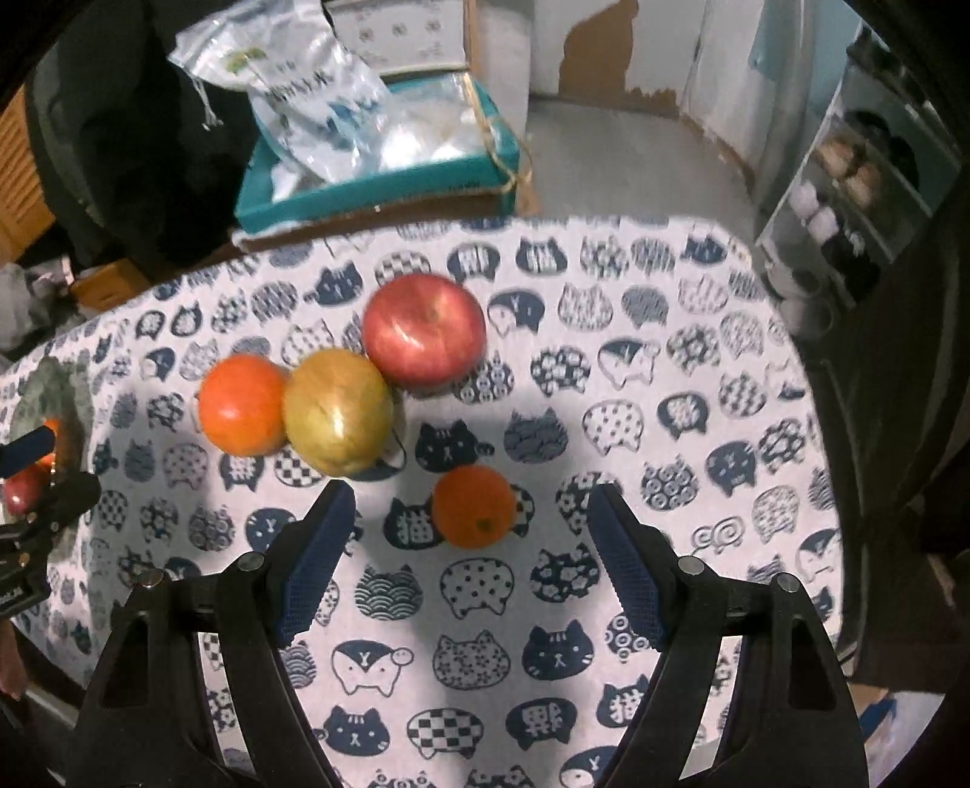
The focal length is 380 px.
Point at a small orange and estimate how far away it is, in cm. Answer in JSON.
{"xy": [474, 507], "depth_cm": 18.1}
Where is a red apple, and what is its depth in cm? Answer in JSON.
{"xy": [425, 328], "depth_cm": 19.5}
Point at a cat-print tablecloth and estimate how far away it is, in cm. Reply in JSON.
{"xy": [667, 364], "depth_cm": 23.9}
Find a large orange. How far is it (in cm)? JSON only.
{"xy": [243, 405], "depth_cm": 18.9}
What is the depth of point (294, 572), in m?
0.071
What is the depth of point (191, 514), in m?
0.204
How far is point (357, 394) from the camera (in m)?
0.181
